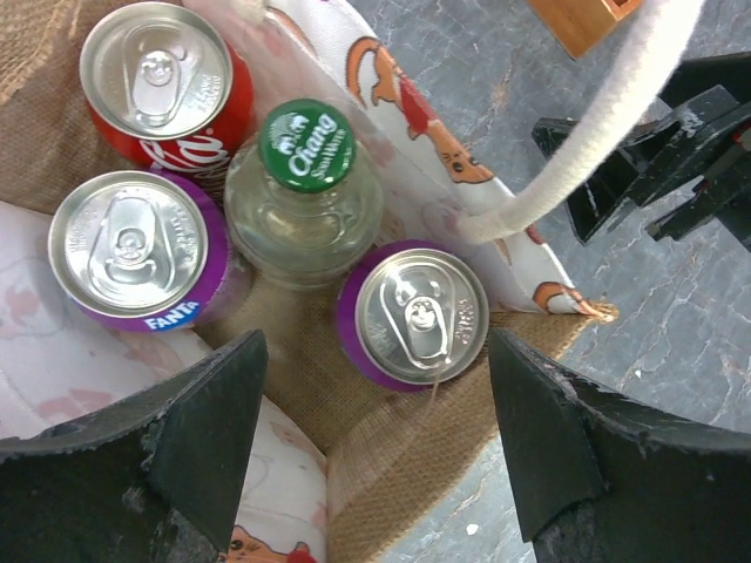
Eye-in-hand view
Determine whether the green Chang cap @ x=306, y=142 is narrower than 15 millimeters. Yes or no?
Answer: no
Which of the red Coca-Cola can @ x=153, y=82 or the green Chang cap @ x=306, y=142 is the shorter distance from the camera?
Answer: the green Chang cap
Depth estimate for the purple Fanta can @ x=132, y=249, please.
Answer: 164 millimeters
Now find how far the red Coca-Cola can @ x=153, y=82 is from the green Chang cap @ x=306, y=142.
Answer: 87 millimeters
